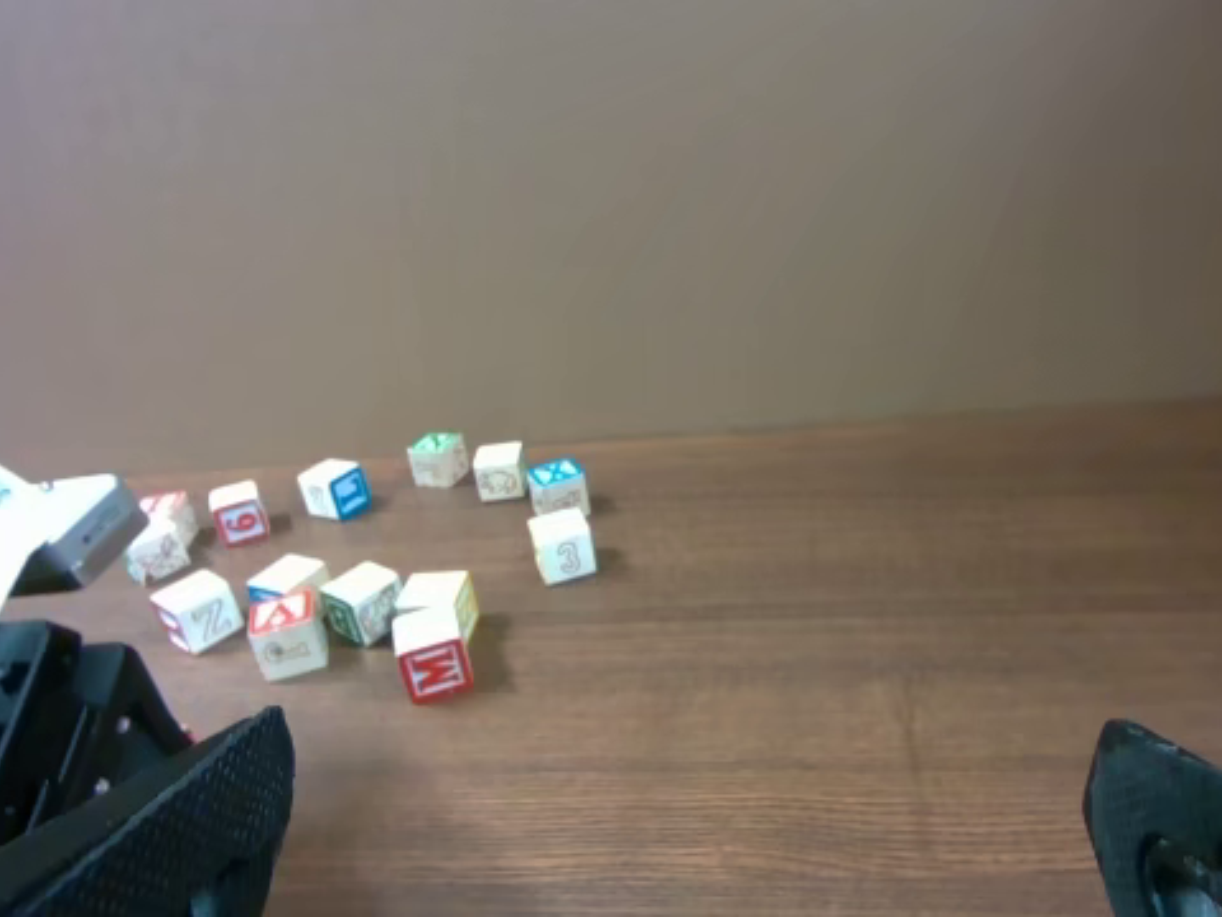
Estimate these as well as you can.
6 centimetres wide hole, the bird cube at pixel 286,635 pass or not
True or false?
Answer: true
